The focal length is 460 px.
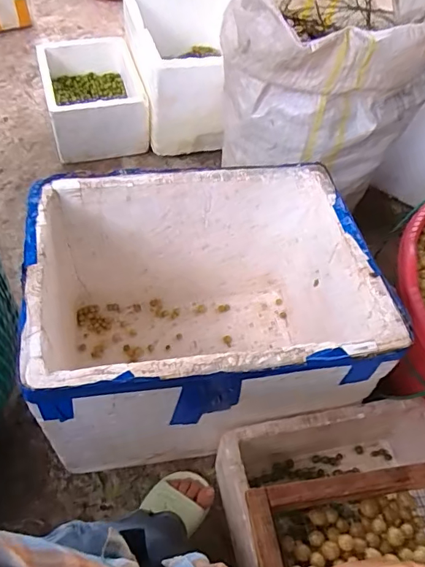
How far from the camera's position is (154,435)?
688 millimetres

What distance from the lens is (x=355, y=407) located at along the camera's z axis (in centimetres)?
73.8

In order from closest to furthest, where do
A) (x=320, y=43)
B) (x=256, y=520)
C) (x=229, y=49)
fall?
1. (x=256, y=520)
2. (x=320, y=43)
3. (x=229, y=49)

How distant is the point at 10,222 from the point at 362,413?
893 millimetres

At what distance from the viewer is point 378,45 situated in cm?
79.8

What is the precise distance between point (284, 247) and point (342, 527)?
547 mm

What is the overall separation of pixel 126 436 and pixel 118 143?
2.795 feet

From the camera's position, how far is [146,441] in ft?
2.318

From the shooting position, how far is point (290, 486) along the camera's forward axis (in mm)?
482

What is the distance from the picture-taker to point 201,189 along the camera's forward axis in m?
0.778

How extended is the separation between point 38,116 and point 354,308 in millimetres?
1106

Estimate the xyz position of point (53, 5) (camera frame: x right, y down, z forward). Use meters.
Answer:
(-0.619, -1.068, 1.812)

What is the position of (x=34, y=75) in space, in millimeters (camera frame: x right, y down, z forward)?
(-583, -674, 1514)

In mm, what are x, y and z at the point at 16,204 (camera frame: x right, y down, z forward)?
(-491, -195, 1144)

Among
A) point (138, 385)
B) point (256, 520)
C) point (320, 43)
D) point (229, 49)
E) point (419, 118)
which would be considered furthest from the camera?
point (419, 118)

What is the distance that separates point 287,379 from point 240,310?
397mm

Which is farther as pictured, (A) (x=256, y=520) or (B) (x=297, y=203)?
(B) (x=297, y=203)

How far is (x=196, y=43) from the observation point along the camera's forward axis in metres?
1.612

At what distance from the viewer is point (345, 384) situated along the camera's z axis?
0.665 meters

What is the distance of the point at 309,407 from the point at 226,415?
13.7cm

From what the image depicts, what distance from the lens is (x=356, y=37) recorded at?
0.777 meters

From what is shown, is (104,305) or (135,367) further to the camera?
(104,305)
